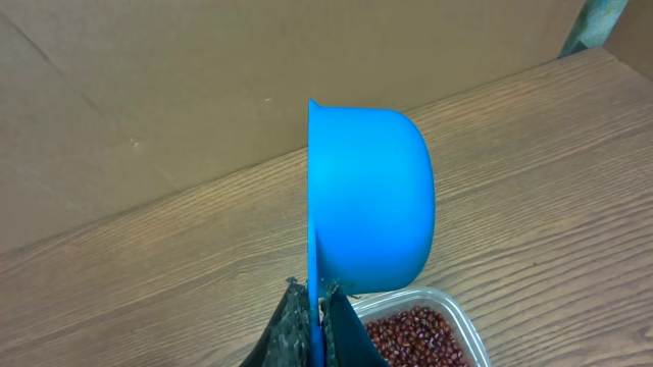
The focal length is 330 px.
depth excess of the point at (526, 21) over the point at (332, 289) ... 14.7 inches
measured distance the point at (526, 21) to the point at (158, 96) ... 20.0 inches
farther from camera (the point at (158, 96) vs the point at (432, 293)) ... the point at (158, 96)
viewer distance to the point at (588, 234) ... 14.9 inches
the point at (439, 156) depth ... 18.9 inches
the point at (467, 60) depth from viewpoint ... 19.3 inches
